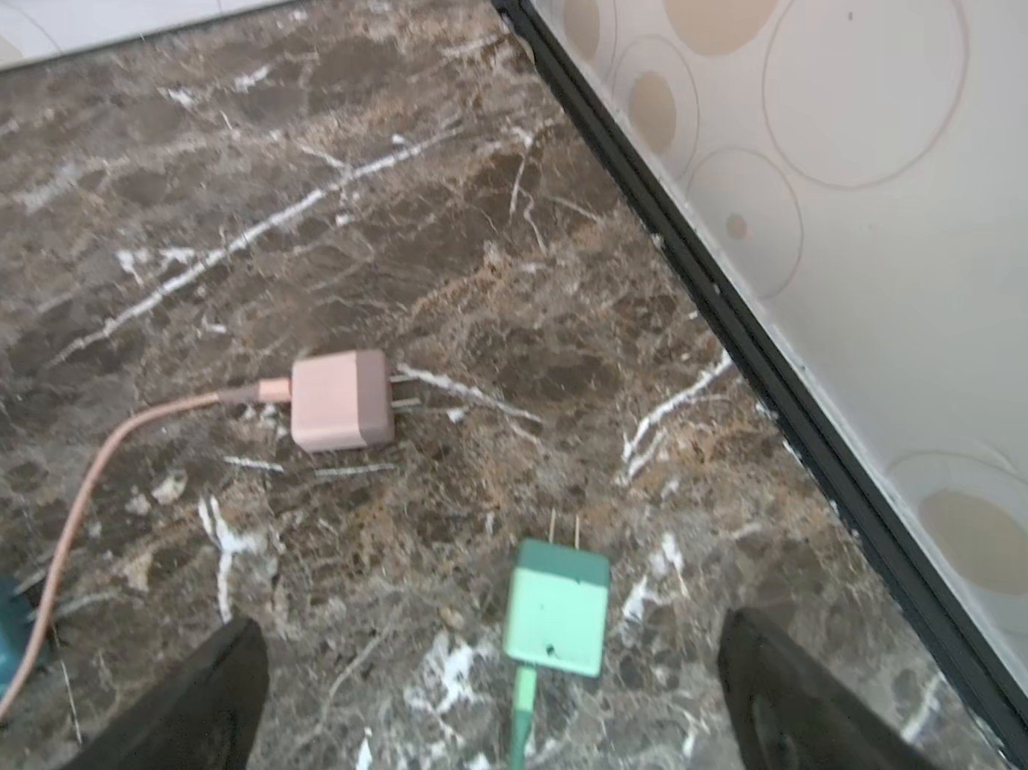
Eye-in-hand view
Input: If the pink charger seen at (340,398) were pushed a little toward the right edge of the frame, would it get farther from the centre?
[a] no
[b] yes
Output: [a] no
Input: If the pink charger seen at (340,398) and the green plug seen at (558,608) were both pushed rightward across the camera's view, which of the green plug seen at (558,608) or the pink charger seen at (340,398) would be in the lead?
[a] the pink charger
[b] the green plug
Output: [b] the green plug
